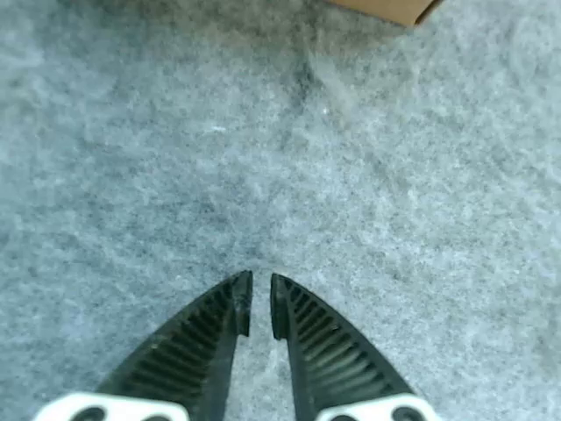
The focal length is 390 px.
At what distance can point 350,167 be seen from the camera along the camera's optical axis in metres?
0.137

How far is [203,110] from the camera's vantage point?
131 millimetres

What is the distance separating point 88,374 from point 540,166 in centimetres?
16.9

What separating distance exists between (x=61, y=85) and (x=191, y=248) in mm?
66

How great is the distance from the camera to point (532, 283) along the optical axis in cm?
14.4

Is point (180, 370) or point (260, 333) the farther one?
point (260, 333)

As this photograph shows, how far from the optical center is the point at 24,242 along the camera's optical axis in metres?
0.119

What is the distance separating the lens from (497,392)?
0.454 feet

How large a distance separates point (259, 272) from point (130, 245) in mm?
41

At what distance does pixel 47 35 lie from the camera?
12.6 cm

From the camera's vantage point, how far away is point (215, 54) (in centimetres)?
13.3

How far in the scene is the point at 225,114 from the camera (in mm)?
132

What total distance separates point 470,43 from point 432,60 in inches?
0.67

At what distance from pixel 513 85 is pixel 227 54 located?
10.6 cm

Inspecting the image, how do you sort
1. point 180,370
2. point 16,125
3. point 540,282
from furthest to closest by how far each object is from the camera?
point 540,282, point 16,125, point 180,370

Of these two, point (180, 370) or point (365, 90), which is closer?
point (180, 370)

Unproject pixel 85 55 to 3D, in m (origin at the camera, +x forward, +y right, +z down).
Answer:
(0.127, -0.066, -0.050)

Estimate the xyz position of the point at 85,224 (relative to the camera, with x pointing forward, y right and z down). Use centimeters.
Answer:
(12.2, -6.3, 0.4)

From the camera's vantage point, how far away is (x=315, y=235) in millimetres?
133

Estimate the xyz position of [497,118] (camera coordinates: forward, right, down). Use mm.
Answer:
(147, 76, -34)

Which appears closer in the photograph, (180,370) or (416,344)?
(180,370)

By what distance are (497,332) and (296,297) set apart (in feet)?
0.263

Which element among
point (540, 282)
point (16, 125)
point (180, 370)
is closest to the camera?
point (180, 370)
